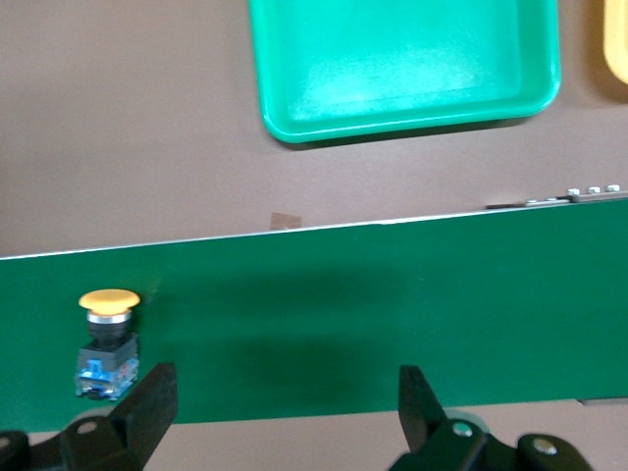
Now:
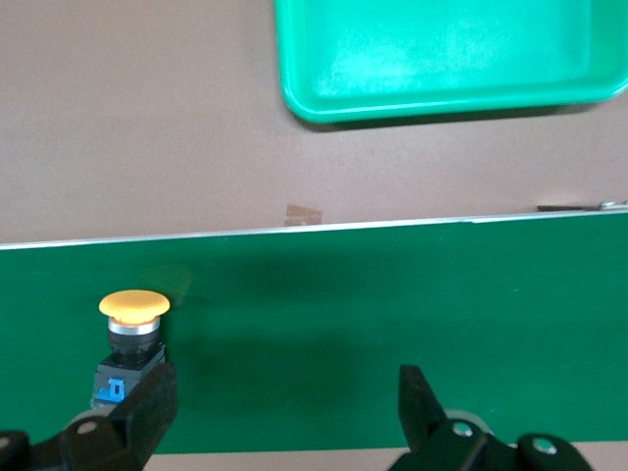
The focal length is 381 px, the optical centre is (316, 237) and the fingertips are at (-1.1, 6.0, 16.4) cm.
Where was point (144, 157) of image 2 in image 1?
[149, 177]
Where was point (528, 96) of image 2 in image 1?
[468, 114]
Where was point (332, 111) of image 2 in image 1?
[304, 133]
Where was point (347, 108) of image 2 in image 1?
[318, 130]
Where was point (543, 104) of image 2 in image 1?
[483, 119]
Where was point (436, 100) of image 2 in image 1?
[393, 120]
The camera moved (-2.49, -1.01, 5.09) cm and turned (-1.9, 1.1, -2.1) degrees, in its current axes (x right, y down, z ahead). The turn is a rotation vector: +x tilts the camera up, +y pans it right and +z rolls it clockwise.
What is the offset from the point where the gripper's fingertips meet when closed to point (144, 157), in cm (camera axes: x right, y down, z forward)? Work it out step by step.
Same point in image 1: (149, 177)
Lens distortion: small
Corrected for the turn = (149, 177) rotated by (1.9, -1.1, 2.1) degrees = (142, 157)
Parallax in x = 142 − 144 = -2 px, too small to triangulate
Depth by eye ≈ 30.9 cm
Right of the camera ≈ -14.1 cm
Down from the camera ≈ -6.5 cm
From the fingertips = (right, down, depth) − fingertips = (-14.1, -6.5, 30.9) − (-1.1, 6.0, 16.4) = (-13.0, -12.5, 14.5) cm
Between the fingers? no
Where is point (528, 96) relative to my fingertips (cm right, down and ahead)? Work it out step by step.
Same point in image 1: (468, 114)
Lens distortion: small
Corrected for the turn = (468, 114) rotated by (1.9, -1.1, 2.1) degrees = (466, 106)
Parallax in x = 466 − 528 = -62 px
Pixels from centre = 466 − 316 = 150 px
Depth = (focal length × move right − pixels from centre × move ahead) ÷ parallax = (381 × (-2.49) − 150 × 5.09) ÷ (-62) = (-948.69 − 763.5) ÷ (-62) = -1712.19 ÷ (-62) = 27.6 cm
Right of the camera ≈ 15.5 cm
Down from the camera ≈ -10.3 cm
From the fingertips = (right, down, depth) − fingertips = (15.5, -10.3, 27.6) − (-1.1, 6.0, 16.4) = (16.6, -16.3, 11.2) cm
Between the fingers? no
